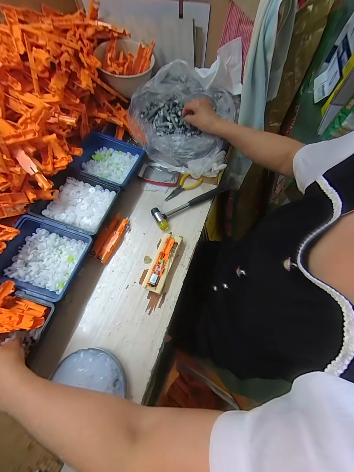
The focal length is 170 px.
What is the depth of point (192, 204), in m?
0.456
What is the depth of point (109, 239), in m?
0.419
